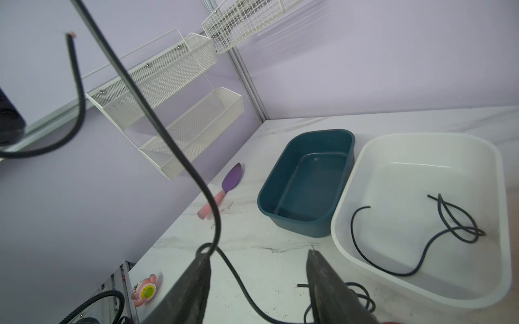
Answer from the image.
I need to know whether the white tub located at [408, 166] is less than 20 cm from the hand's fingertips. no
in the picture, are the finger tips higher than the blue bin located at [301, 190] No.
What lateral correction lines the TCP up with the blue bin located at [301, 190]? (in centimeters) Looks like 11.1 cm to the right.
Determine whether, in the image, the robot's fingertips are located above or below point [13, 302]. The robot's fingertips appear above point [13, 302] in the image.
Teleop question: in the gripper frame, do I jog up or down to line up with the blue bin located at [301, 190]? In gripper coordinates, the vertical direction toward the blue bin located at [301, 190] is down.
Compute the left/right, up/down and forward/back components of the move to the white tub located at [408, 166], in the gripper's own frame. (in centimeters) Go 29.0 cm to the right, 8.3 cm down and 23.4 cm forward.
